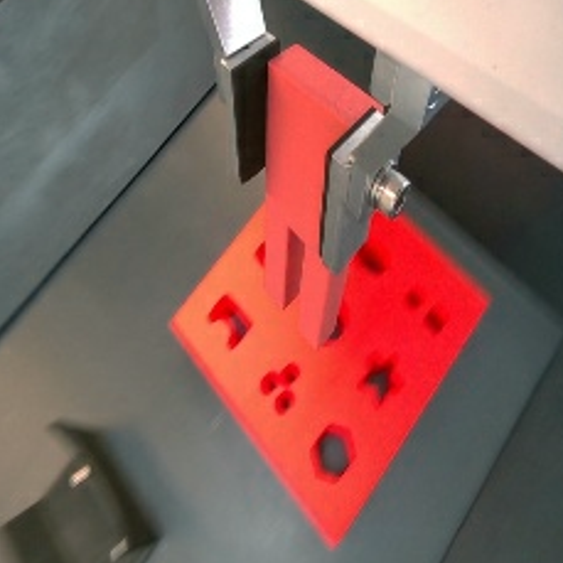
**Question:** Point (534,411) vs point (163,192), which is nearer the lens? Tell me briefly.
**Answer:** Should be point (534,411).

**Question:** Please identify which of point (475,271) and point (392,345) is nearest the camera. Tell me briefly.
**Answer:** Point (392,345) is closer.

**Question:** Q: distance between point (360,416) and point (163,192) in cm? Tell me briefly.
**Answer:** They're about 33.1 cm apart.

**Question:** From where this photo was taken, how far away is point (384,436) in cm? Tell me briefly.
**Answer:** Close to 35.2 cm.

**Question:** what is distance of point (360,416) to the camera
Use cm. Tell me briefly.
**Answer:** That's 35.9 cm.

**Question:** What's the camera depth reading for point (325,456) in cm? Tell me briefly.
**Answer:** That's 39.3 cm.

**Question:** how far between point (475,271) and point (325,456)
Use cm. Tell me briefly.
**Answer:** Straight line: 23.0 cm.

